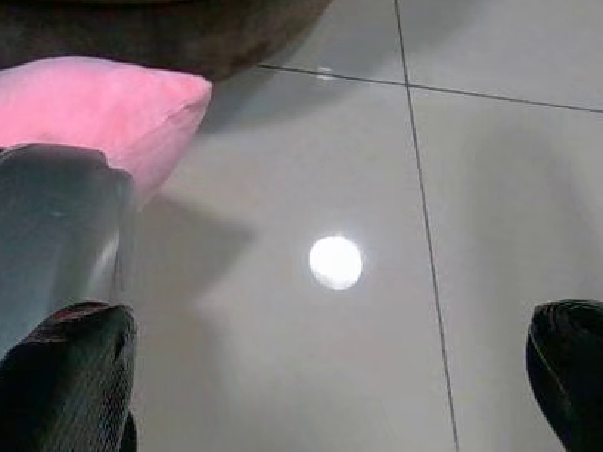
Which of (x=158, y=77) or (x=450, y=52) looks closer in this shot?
(x=158, y=77)

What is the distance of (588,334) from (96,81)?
34.8 centimetres

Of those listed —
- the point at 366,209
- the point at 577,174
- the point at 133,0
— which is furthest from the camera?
the point at 577,174

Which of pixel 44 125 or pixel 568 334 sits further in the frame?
pixel 44 125

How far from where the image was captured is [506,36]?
89.6cm

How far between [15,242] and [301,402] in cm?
42.0

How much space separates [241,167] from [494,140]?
0.352 metres

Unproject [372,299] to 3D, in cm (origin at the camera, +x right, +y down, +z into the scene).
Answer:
(7.5, 8.0, 64.6)

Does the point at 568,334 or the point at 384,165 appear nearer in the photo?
the point at 568,334

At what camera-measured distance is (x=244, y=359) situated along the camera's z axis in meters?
0.576

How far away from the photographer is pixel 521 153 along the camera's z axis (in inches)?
31.88

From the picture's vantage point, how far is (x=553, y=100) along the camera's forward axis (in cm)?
86.6

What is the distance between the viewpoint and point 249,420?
1.814 ft

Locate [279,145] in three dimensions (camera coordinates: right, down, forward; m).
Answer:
(-0.026, -0.092, 0.702)

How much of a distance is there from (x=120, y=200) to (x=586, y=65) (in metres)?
0.835

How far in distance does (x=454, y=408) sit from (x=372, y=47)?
1.571 feet

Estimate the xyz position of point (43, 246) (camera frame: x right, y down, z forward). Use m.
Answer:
(-0.089, 0.007, 0.205)

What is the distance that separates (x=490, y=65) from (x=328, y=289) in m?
0.438

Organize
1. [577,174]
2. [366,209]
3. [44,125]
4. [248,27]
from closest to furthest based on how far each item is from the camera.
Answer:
[44,125] → [248,27] → [366,209] → [577,174]

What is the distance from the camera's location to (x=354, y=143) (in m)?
0.735

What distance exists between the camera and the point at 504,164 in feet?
2.607

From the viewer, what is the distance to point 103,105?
14.45 inches

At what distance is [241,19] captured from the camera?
569 millimetres
